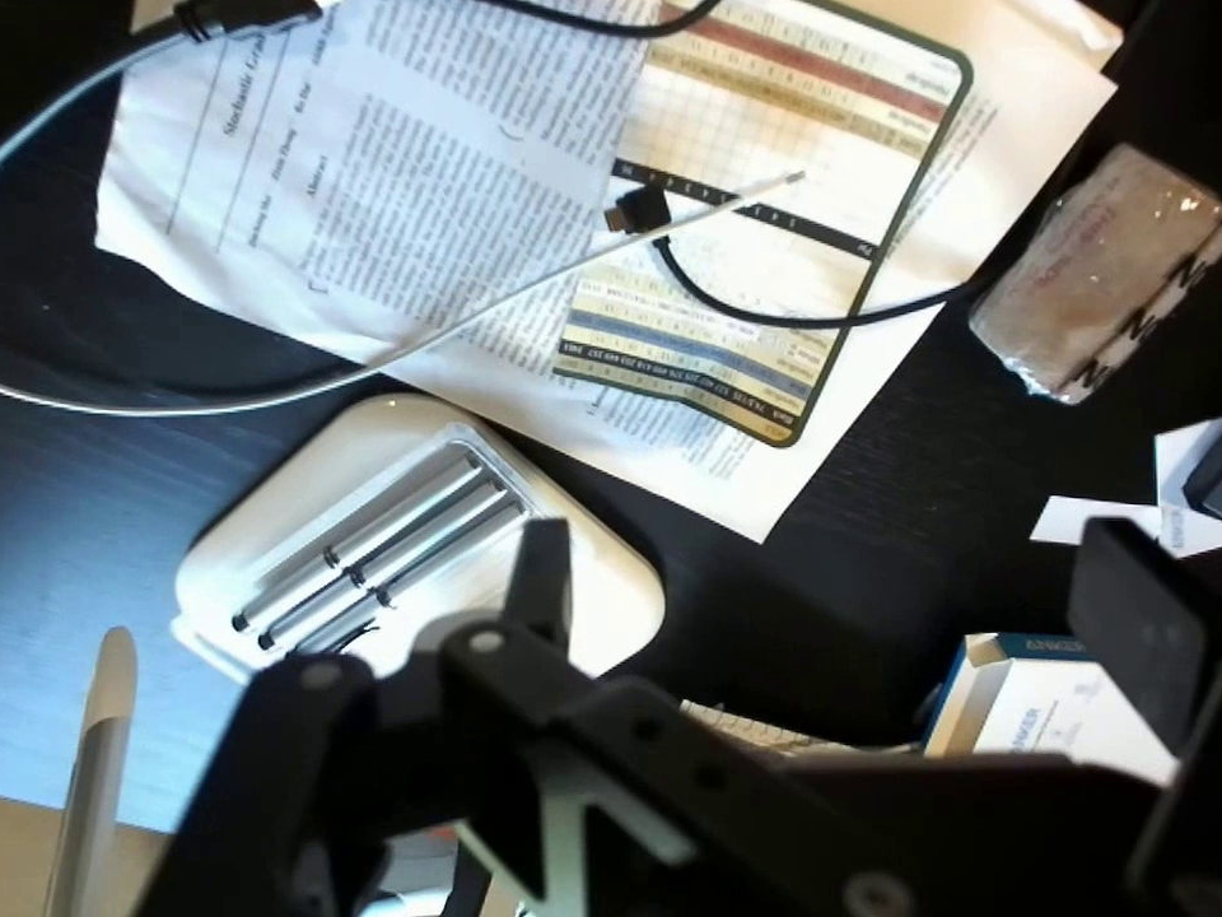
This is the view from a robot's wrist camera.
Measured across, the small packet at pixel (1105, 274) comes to 4.9 cm.
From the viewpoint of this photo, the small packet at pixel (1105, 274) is 30.5 cm away.
